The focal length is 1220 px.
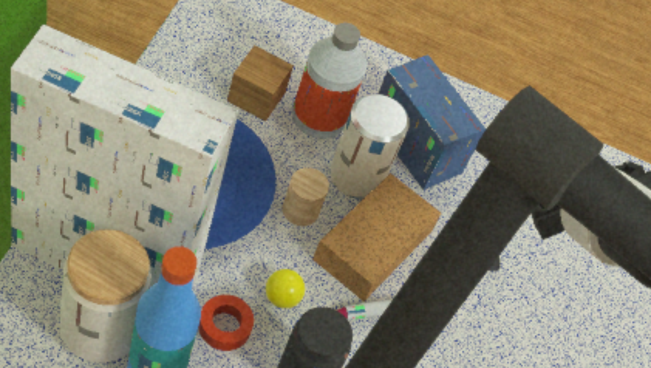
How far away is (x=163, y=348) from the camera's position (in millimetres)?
1136

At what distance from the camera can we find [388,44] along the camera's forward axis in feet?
9.368

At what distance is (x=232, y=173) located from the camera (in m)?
1.403

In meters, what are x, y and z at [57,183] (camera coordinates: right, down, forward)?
(-0.257, -0.001, 1.165)

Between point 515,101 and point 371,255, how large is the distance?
1.672 feet

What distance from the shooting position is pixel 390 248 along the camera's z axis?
1.346 metres

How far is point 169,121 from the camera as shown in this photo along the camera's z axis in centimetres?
105.4

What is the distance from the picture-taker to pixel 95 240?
116.5 centimetres

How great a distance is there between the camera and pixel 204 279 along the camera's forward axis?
1323mm

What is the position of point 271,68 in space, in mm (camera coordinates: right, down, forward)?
(-64, -136, 1438)

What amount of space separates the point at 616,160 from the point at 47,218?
723 mm

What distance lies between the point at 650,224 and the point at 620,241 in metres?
0.024

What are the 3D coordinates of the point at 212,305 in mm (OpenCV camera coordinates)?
(-119, 128, 1286)

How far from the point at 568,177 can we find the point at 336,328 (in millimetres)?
420

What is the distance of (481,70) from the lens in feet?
9.414

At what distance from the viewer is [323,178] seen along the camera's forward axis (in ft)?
4.472
